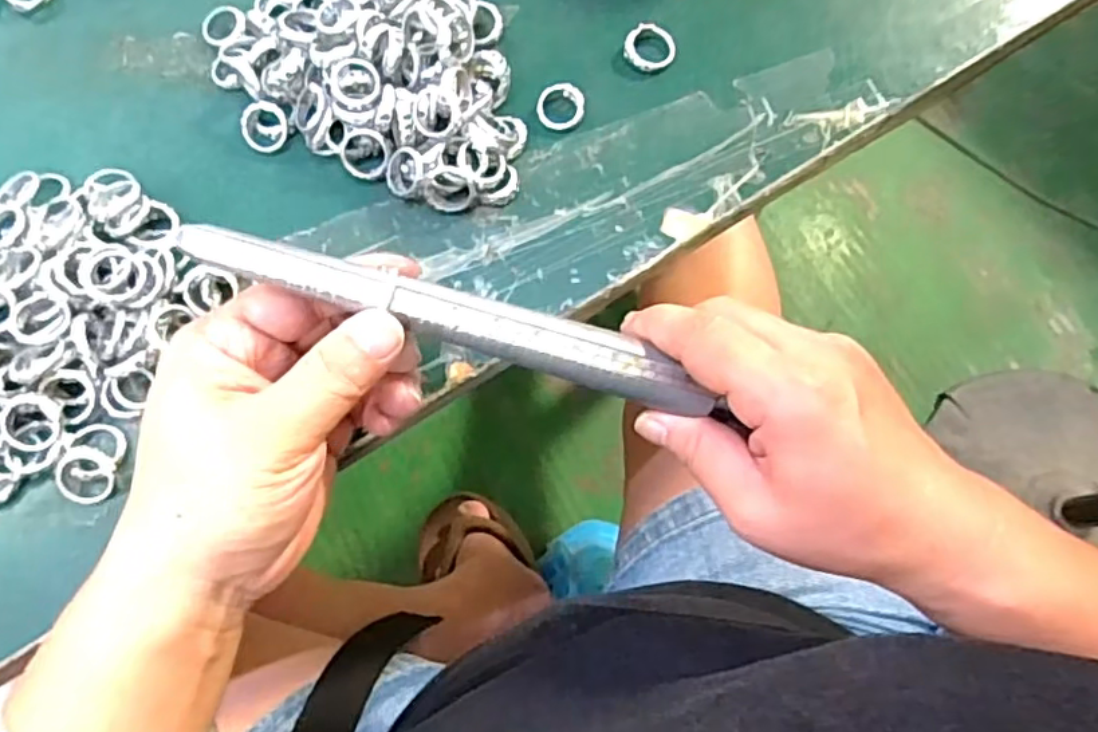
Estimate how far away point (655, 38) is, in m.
0.34
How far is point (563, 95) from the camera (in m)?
0.33
